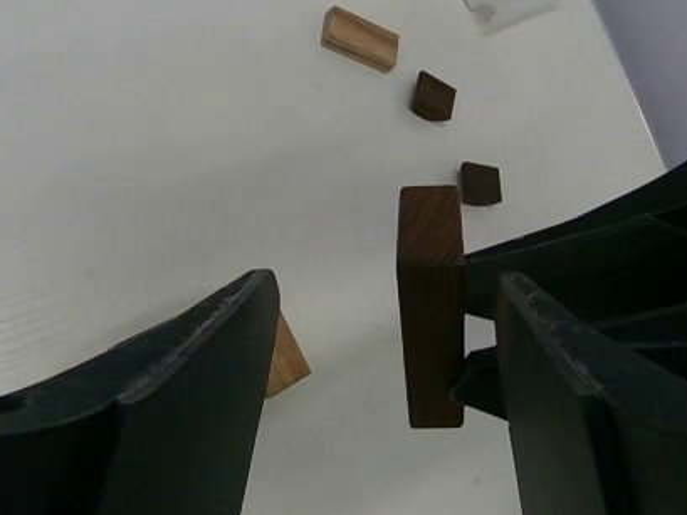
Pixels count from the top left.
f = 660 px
checking depth order, the spot at pixel (582, 72) or the spot at pixel (190, 223) nearer the camera? The spot at pixel (190, 223).
What's the range from the camera to the spot at pixel (434, 175)? Approx. 50.9 cm.
Tell me how much more distant the spot at pixel (424, 14) is than the spot at pixel (62, 72). Approx. 14.8 cm.
